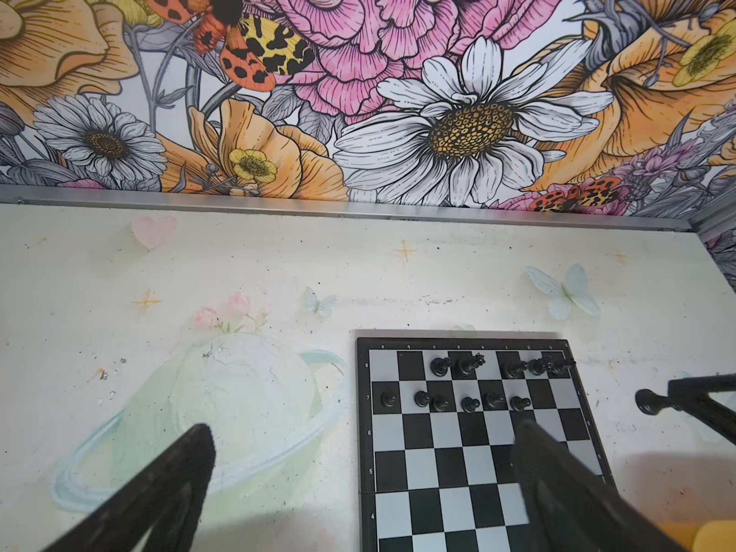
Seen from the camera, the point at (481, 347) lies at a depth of 389 millimetres.
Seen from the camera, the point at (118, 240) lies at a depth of 384 millimetres.
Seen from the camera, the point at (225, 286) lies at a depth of 383 millimetres.
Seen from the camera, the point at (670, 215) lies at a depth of 615 millimetres.
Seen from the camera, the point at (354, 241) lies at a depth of 445 millimetres.
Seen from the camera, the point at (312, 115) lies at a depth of 360 millimetres.
